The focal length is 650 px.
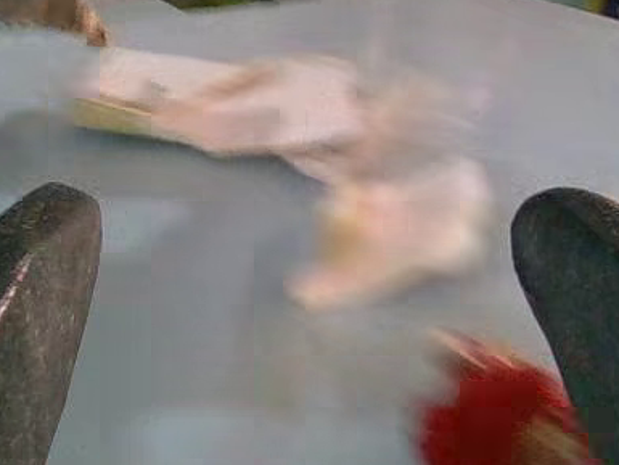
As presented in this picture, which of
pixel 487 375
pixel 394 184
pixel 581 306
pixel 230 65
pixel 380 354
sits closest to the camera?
pixel 581 306

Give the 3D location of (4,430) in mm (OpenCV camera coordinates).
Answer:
(-30, 20, 65)

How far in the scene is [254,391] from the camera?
0.684ft

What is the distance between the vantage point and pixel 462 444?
0.527 feet

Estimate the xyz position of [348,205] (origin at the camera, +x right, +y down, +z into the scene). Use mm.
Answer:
(14, -11, 254)

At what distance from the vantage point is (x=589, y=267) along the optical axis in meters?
0.09

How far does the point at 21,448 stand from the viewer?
69 mm

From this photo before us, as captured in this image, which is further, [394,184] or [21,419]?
[394,184]

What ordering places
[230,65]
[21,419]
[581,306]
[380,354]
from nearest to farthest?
[21,419], [581,306], [380,354], [230,65]

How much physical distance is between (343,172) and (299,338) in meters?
0.10

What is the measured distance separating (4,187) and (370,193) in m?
0.16

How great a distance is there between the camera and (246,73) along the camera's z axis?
1.291 ft

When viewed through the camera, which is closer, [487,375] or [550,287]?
[550,287]

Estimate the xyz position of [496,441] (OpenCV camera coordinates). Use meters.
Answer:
(0.042, 0.047, 0.158)

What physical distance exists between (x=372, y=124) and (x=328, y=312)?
117mm

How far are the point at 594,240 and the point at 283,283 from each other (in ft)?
0.56

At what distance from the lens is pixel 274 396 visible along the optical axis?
0.683 ft

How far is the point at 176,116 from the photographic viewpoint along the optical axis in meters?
0.35

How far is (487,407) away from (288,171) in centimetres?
18.1

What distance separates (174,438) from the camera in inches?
7.51

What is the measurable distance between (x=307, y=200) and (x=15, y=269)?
0.23 metres

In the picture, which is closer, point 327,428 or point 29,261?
point 29,261

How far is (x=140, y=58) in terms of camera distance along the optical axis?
1.300 ft
